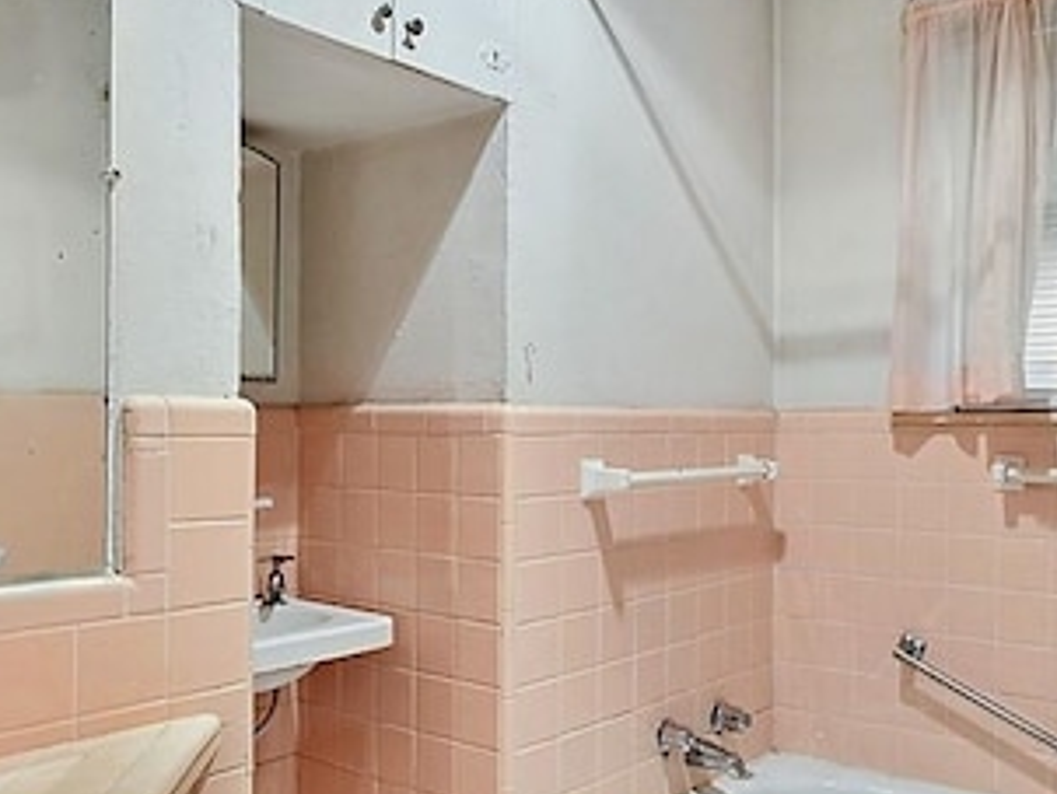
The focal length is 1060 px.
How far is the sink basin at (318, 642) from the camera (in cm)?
205.3
